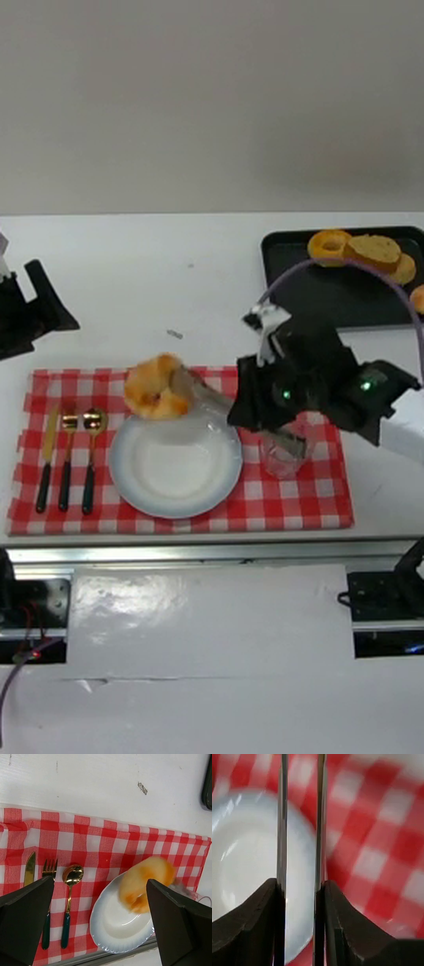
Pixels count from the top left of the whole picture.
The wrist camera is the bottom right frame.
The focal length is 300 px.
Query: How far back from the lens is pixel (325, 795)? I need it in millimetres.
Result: 331 mm
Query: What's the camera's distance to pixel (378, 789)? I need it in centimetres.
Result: 31.2 cm
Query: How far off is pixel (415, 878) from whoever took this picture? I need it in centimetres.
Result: 30.3 cm
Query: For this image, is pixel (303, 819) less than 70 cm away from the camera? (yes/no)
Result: Yes
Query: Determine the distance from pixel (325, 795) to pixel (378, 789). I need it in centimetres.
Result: 5.7 cm
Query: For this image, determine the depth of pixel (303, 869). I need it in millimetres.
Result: 329 mm
